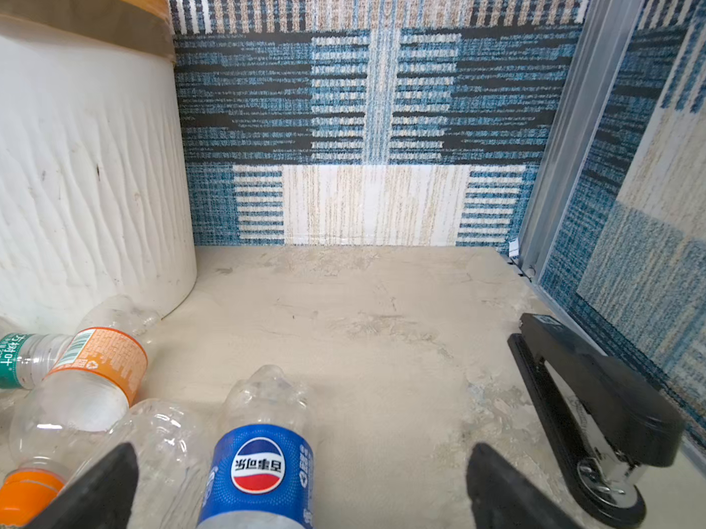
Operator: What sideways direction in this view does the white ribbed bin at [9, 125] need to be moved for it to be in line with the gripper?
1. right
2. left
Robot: 1
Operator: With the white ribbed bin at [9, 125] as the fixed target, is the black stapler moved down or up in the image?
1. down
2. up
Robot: 2
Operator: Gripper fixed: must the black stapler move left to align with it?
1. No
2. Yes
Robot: 2
